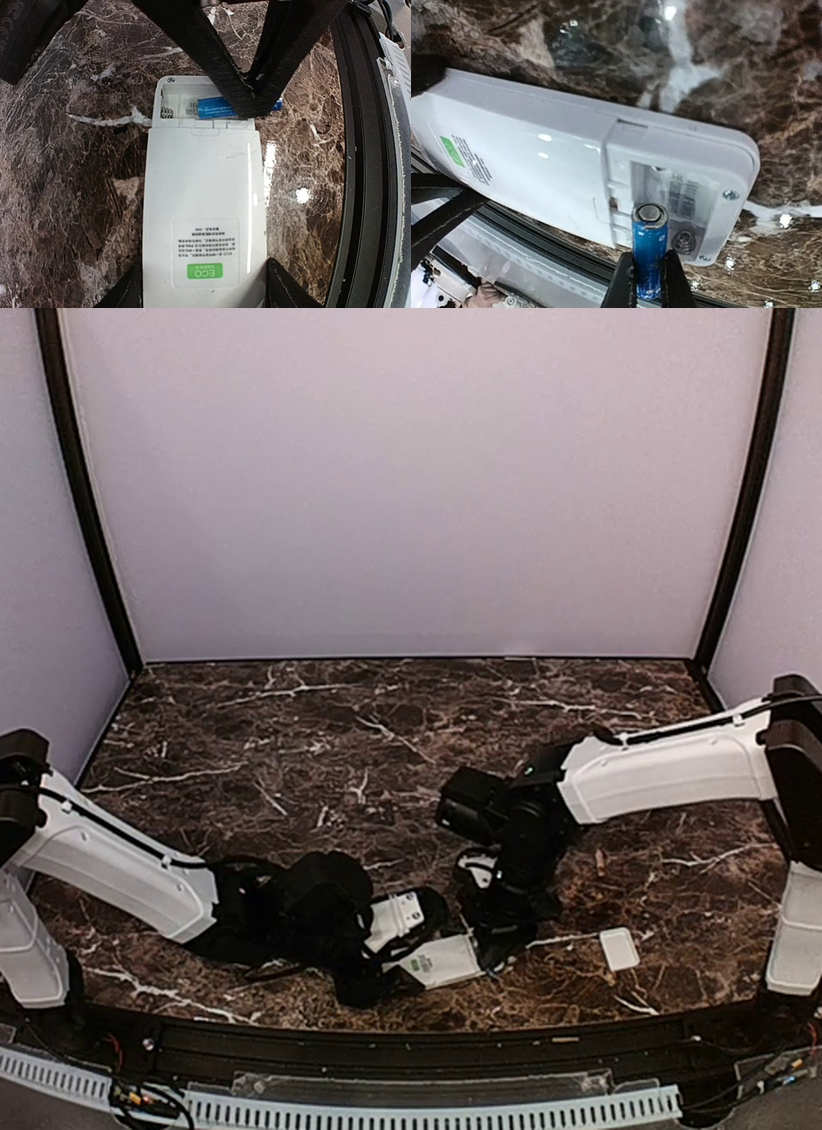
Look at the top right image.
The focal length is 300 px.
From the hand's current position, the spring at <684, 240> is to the right.
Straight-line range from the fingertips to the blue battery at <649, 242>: 1 in.
